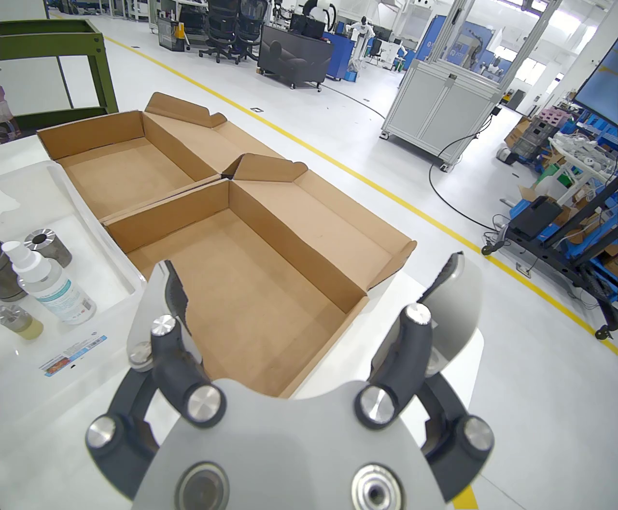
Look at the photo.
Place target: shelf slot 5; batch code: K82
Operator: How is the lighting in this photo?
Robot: The scene is brightly and evenly lit.
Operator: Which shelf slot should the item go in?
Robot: Slot 5
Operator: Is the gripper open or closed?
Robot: It is open.
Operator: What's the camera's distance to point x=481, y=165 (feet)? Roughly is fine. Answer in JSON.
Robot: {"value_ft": 10}
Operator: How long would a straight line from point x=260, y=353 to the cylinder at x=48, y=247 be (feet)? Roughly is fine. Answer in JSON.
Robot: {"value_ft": 1}
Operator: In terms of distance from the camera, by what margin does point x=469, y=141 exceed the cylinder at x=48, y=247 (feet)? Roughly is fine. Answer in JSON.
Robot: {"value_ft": 7}
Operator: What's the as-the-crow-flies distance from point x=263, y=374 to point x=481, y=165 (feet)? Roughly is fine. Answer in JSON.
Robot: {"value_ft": 13}
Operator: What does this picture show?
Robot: A two-fingered gripper is held over a white table with open cardboard boxes and a white tray holding a bottle and metal parts, in a large workshop.
